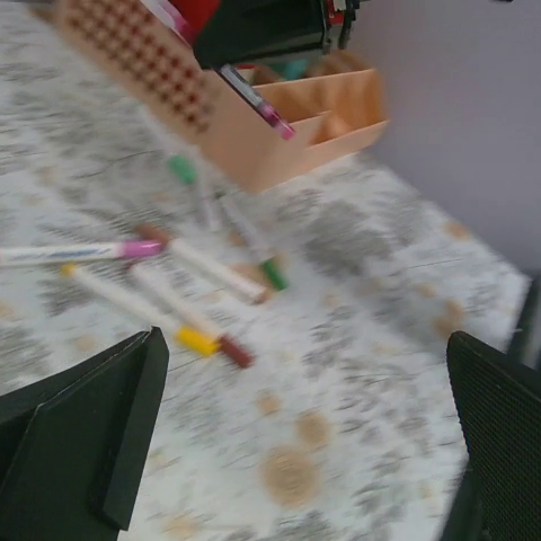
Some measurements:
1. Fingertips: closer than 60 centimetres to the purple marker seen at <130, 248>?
yep
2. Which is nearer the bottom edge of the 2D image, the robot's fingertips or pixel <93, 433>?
pixel <93, 433>
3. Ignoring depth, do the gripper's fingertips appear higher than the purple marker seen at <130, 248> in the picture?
nope
